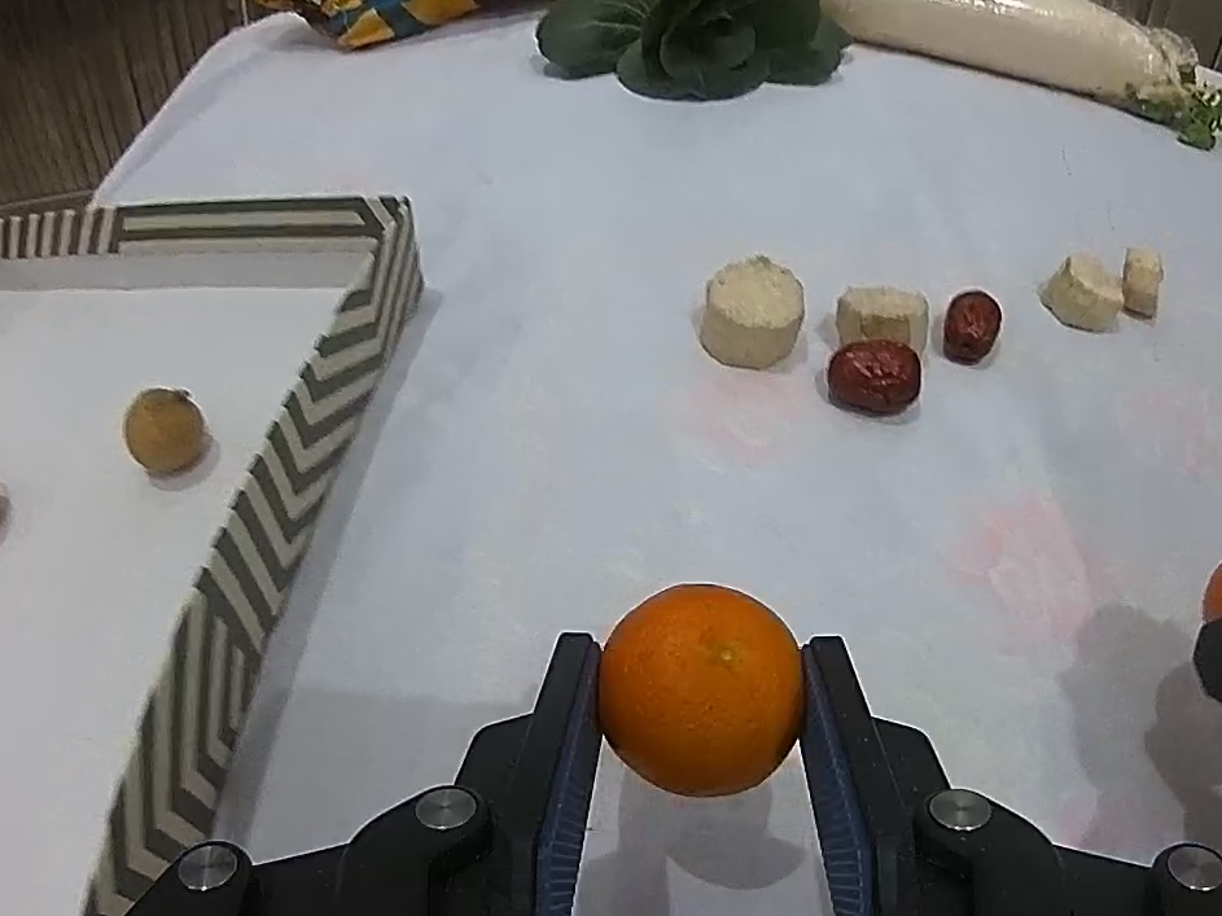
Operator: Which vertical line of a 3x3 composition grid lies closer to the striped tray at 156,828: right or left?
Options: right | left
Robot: left
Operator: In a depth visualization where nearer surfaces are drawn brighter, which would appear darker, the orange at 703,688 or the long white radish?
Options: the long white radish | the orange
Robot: the long white radish
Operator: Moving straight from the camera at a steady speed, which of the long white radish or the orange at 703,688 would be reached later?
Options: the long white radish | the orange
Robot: the long white radish
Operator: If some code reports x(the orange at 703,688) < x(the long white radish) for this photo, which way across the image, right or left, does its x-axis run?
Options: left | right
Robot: right
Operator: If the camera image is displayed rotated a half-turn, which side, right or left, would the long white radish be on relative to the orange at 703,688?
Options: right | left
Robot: left
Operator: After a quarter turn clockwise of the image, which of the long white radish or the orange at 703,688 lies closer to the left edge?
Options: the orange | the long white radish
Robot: the orange
